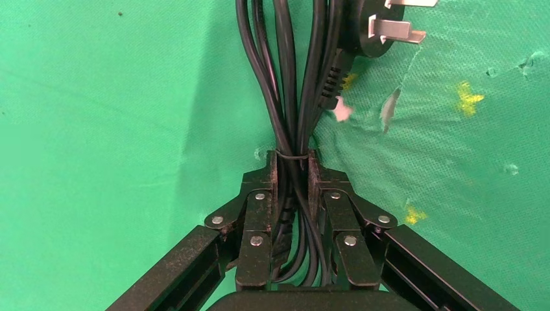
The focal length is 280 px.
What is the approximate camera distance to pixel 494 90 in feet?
0.463

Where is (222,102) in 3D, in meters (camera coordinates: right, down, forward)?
(-0.035, -0.038, 0.187)

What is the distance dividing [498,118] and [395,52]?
0.204ft

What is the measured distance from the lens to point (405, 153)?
160 millimetres

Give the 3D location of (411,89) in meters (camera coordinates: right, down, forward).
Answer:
(0.074, -0.038, 0.152)

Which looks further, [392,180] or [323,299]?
[392,180]

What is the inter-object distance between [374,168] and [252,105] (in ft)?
0.284

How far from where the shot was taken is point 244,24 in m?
0.147

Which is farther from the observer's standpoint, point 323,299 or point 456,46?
point 456,46

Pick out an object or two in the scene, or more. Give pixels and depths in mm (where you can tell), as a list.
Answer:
- thick cords (291, 96)
- plug (382, 29): 133 mm

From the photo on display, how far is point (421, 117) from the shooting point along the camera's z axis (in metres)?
0.151

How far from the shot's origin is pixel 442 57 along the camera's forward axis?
0.477 ft

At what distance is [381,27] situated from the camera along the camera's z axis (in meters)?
0.133

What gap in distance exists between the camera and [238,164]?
20.1 cm

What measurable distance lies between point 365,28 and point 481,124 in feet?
0.262

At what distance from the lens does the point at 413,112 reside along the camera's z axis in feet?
0.499

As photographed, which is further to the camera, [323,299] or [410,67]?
[410,67]

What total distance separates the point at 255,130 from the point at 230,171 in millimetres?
36
